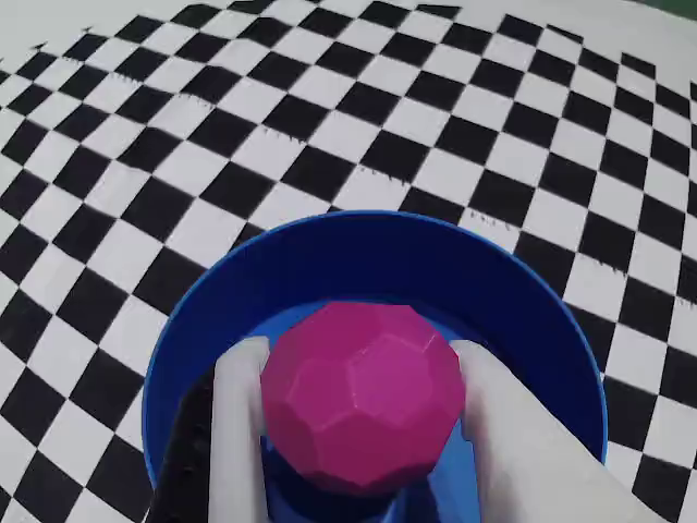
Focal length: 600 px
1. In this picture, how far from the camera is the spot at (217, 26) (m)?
0.237 m
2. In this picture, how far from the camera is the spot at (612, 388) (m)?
0.165 m
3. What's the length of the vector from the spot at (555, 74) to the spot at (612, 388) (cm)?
14.1 cm
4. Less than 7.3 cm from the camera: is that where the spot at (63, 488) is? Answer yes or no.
no
